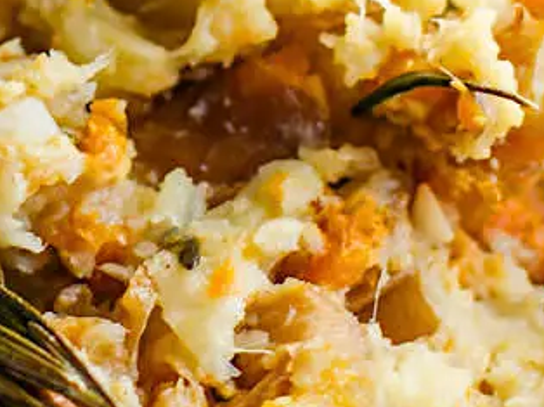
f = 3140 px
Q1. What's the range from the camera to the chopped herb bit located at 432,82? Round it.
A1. 41 centimeters

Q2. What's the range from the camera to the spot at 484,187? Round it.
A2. 43 centimeters

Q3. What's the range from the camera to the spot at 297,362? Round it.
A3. 41 centimeters

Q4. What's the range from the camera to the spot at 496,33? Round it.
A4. 43 centimeters

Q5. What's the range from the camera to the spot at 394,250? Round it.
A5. 42 centimeters

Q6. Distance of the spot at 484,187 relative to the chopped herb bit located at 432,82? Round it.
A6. 2 centimeters

